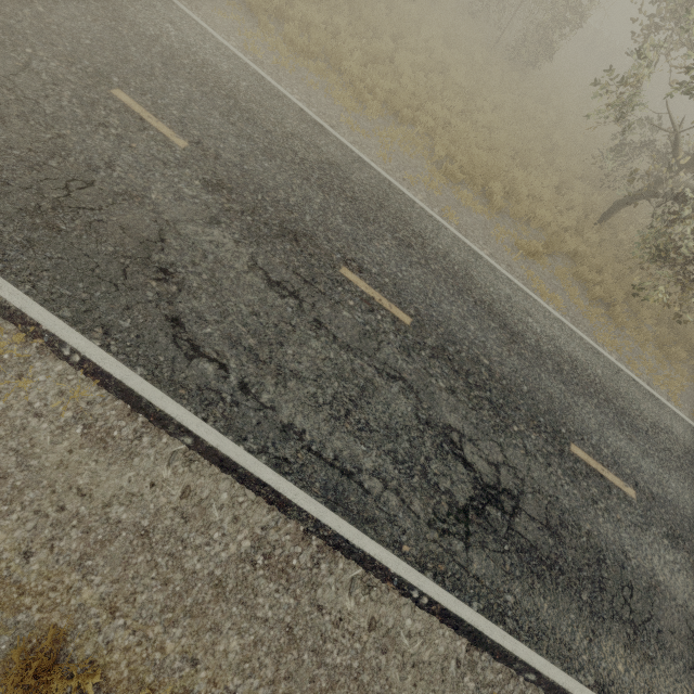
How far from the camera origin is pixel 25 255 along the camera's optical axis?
4.41 metres

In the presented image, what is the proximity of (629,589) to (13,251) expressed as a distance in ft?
35.2

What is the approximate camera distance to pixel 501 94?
13.6 meters

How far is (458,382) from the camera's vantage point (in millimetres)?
6410

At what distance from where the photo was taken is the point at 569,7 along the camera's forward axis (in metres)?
14.4

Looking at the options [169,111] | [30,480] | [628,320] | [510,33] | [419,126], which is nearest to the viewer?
[30,480]

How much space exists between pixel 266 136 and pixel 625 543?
1054 centimetres

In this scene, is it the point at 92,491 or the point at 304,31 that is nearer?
the point at 92,491

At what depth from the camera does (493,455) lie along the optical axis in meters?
6.03

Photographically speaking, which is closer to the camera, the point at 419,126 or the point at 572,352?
the point at 572,352

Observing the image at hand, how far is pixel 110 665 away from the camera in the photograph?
11.0 feet

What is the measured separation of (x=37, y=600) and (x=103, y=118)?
21.9 feet

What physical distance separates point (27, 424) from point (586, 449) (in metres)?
9.09

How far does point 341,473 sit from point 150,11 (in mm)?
10218

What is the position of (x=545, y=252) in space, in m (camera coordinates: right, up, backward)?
(5.95, 2.84, -10.38)

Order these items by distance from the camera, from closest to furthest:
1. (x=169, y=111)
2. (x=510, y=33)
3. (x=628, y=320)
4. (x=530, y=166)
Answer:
1. (x=169, y=111)
2. (x=628, y=320)
3. (x=530, y=166)
4. (x=510, y=33)

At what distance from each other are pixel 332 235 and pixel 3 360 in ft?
16.8

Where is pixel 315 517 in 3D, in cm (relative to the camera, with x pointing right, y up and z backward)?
(-42, -223, -454)

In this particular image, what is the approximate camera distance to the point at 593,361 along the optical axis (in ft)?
28.6

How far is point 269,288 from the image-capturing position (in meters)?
5.61

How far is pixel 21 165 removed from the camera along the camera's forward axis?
15.9ft

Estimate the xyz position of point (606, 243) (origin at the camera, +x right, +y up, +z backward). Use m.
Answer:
(9.52, 3.80, -12.72)

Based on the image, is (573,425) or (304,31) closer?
(573,425)
